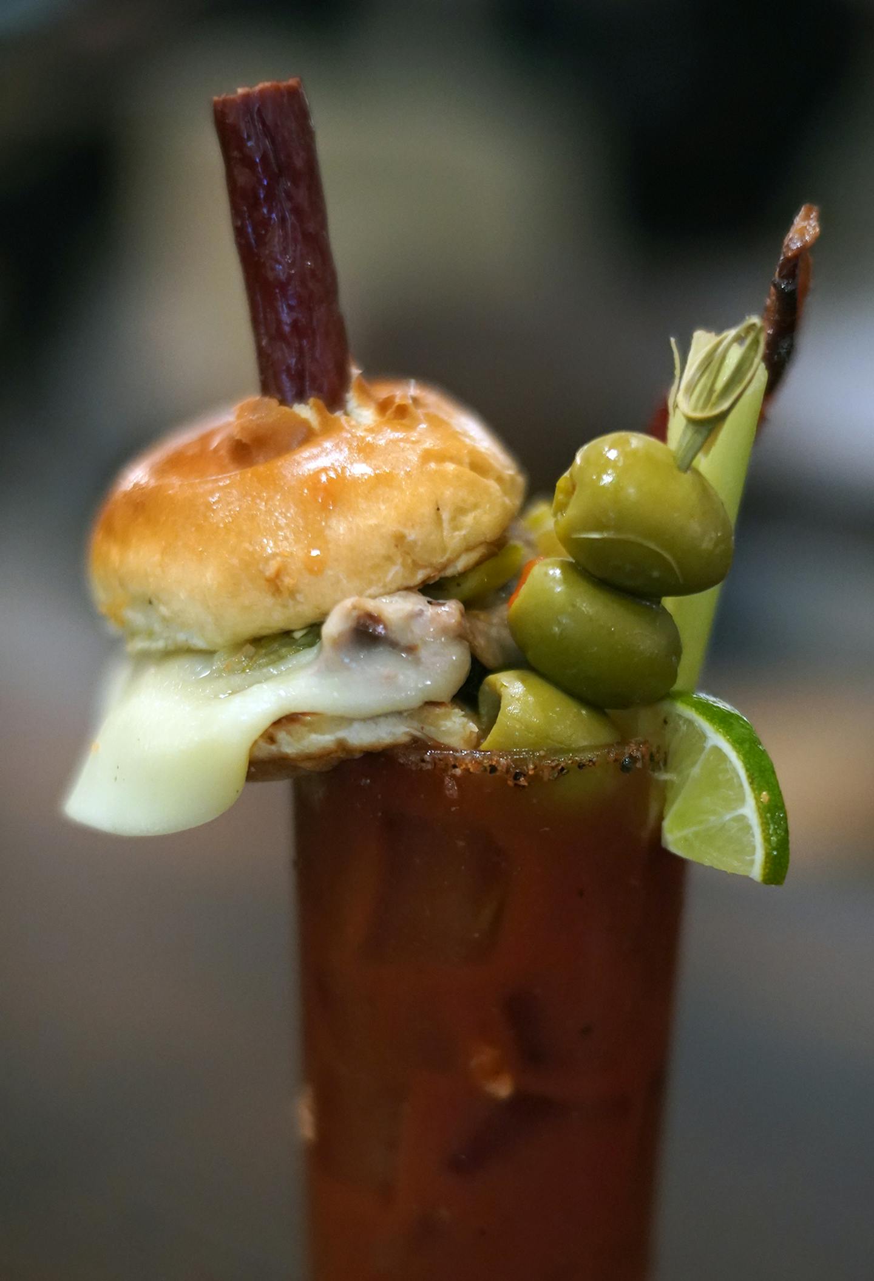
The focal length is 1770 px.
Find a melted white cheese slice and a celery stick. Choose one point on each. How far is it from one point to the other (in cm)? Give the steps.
Melted white cheese slice: pixel (221, 719), depth ≈ 28.7 cm
Celery stick: pixel (728, 489), depth ≈ 29.7 cm
Gap across the image ≈ 9.2 cm
Depth gap = 29.7 - 28.7 = 1.0 cm
Distance = √(gap across the image² + depth gap²) = √(9.2² + 1.0²) = 9.3 cm
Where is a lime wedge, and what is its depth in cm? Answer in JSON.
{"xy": [718, 788], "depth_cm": 29.2}
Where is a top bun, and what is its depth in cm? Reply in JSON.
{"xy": [298, 515], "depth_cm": 28.2}
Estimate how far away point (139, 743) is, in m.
0.299
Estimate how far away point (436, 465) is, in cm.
29.0
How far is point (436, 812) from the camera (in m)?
0.294
